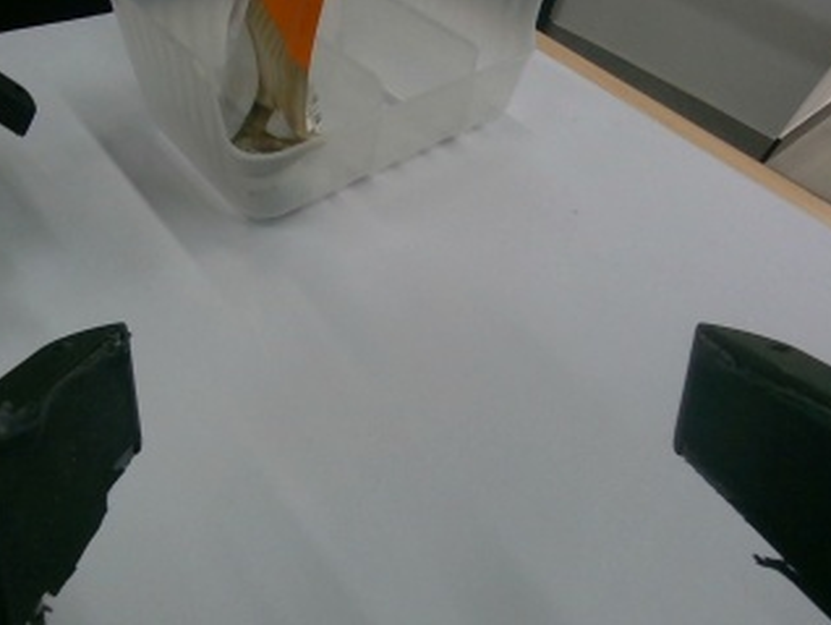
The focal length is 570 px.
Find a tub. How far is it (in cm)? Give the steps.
Position in the image: (354, 87)
Edge pixels: (150, 108), (505, 108)
Size in the image = 505 - 150 = 355 px
Physical size ≈ 22.6 cm
Depth = focal length × physical size / size in the image = 570 × 22.6 / 355 = 36.3 cm
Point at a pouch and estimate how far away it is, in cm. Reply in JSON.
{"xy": [286, 48], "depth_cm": 23.9}
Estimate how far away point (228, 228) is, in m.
0.310
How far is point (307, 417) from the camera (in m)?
0.245
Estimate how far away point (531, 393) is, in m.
0.261
